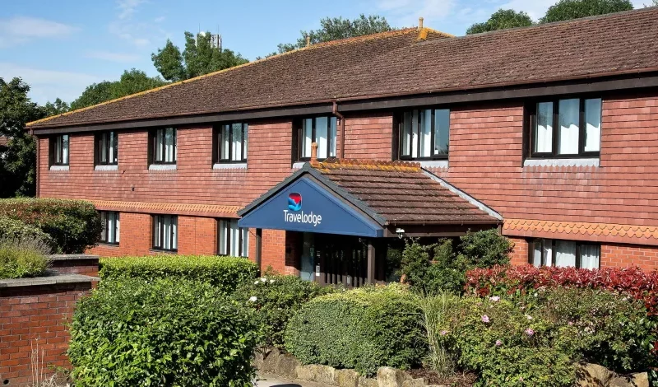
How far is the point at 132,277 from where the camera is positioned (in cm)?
1656

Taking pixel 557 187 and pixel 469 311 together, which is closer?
pixel 469 311

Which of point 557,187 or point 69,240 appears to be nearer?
point 557,187

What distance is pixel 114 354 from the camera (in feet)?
27.6

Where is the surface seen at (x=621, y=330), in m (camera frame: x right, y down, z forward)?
(4.00, 1.88, 11.49)

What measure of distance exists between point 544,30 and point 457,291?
894 cm

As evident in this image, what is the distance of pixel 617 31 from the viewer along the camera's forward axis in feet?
61.2

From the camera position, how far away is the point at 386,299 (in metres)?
12.8

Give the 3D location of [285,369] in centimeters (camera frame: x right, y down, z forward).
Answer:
(-69, 283, 1350)

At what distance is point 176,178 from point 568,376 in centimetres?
1835

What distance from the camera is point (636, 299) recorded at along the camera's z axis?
11.9 m

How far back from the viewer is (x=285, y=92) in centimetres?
2375

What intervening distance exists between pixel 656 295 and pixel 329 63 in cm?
1596

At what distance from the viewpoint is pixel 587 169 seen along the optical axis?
16.5 meters

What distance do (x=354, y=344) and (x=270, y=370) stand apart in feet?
6.23

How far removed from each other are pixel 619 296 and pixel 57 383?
25.6ft

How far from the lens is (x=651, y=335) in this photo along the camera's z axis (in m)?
11.8

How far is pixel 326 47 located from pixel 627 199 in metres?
15.5

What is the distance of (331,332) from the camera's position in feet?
42.6

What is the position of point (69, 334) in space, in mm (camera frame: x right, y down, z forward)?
(-3336, 1814, 10789)

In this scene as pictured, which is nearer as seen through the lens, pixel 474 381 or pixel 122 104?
pixel 474 381

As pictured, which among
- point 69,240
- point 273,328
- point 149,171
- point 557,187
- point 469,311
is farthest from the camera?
point 149,171

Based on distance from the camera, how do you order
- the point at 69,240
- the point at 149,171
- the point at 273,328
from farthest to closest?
the point at 149,171 > the point at 69,240 > the point at 273,328
